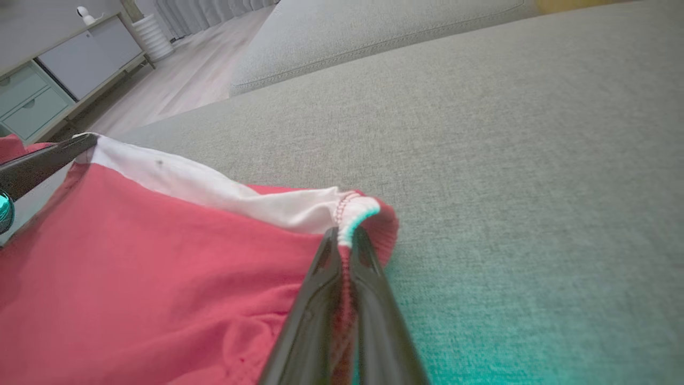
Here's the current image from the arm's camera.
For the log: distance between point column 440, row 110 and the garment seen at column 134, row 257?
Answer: 198 millimeters
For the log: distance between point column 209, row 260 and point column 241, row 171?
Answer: 72 millimeters
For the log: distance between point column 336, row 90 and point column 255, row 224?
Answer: 151 millimeters
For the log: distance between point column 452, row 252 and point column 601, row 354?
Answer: 53 millimeters
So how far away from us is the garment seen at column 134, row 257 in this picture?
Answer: 142 millimeters
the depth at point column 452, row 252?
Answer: 105 millimeters
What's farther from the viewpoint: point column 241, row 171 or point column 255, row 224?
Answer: Point column 241, row 171
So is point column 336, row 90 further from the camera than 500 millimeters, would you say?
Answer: No
